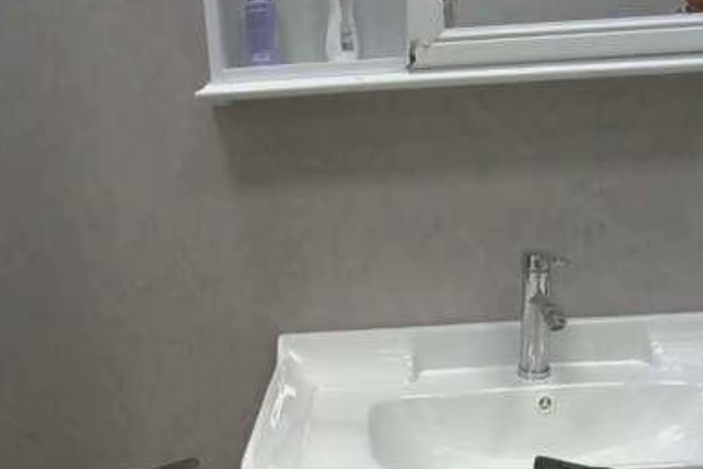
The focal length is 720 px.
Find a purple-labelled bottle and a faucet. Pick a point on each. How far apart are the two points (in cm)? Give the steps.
Purple-labelled bottle: pixel (260, 4), depth ≈ 101.5 cm
Faucet: pixel (540, 319), depth ≈ 108.1 cm
Offset across the image ≈ 60.7 cm
Depth offset = 108.1 - 101.5 = 6.6 cm
Total distance = √(offset across the image² + depth offset²) = √(60.7² + 6.6²) = 61.1 cm
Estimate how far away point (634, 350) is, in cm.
114.3
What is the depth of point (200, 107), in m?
1.107
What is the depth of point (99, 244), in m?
1.161
